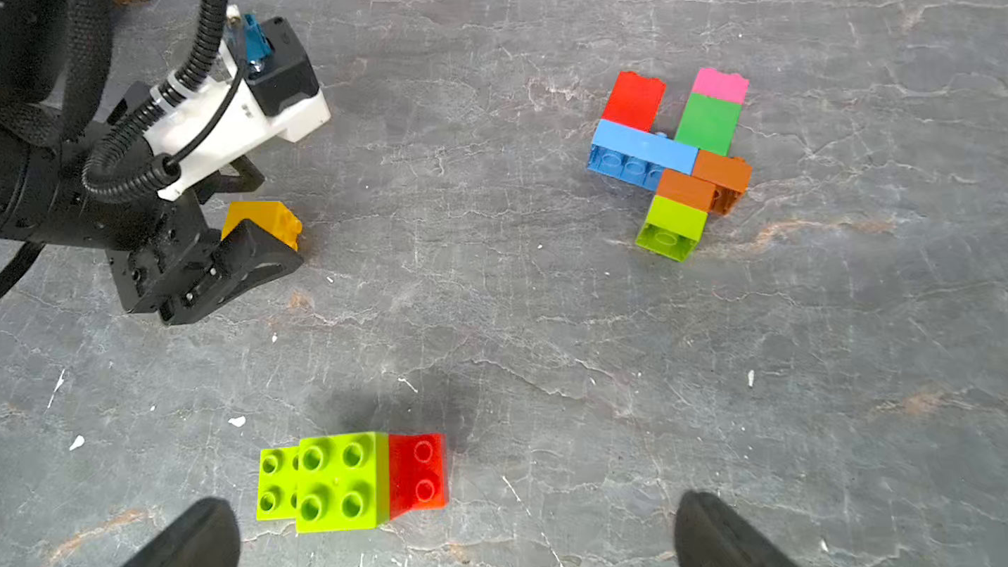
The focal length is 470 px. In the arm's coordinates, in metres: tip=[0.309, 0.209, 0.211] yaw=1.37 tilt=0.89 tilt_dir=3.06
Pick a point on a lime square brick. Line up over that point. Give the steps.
Lime square brick: at (345, 463)
Going straight down, the gripper lands at: (506, 491)
Offset right in the picture ≈ -0.070 m
Offset up in the picture ≈ 0.012 m
Picture right, in the arm's axes = (cos(yaw), sin(yaw)) = (cos(1.37), sin(1.37)) = (0.199, 0.980)
Picture up, in the arm's axes = (-sin(yaw), cos(yaw)) = (-0.980, 0.199)
Move = offset right × picture right + offset up × picture up = -0.070 × (0.199, 0.980) + 0.012 × (-0.980, 0.199) = (-0.026, -0.066) m
Target = tip + move = (0.309, 0.209) + (-0.026, -0.066) = (0.283, 0.143) m
Length of the move = √((-0.026)² + (-0.066)²) = 0.071 m
Lined up before moving (within 0.02 m)? 0.071 ≥ 0.02, so no
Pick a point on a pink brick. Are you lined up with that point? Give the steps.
Pink brick: at (719, 85)
Going straight down, the gripper lands at: (506, 491)
Offset right in the picture ≈ 0.151 m
Offset up in the picture ≈ 0.229 m
Picture right, in the arm's axes = (cos(yaw), sin(yaw)) = (cos(1.37), sin(1.37)) = (0.199, 0.980)
Picture up, in the arm's axes = (-sin(yaw), cos(yaw)) = (-0.980, 0.199)
Move = offset right × picture right + offset up × picture up = 0.151 × (0.199, 0.980) + 0.229 × (-0.980, 0.199) = (-0.194, 0.194) m
Target = tip + move = (0.309, 0.209) + (-0.194, 0.194) = (0.115, 0.403) m
Length of the move = √((-0.194)² + 0.194²) = 0.274 m
Lined up (within 0.02 m)? 0.274 ≥ 0.02, so no
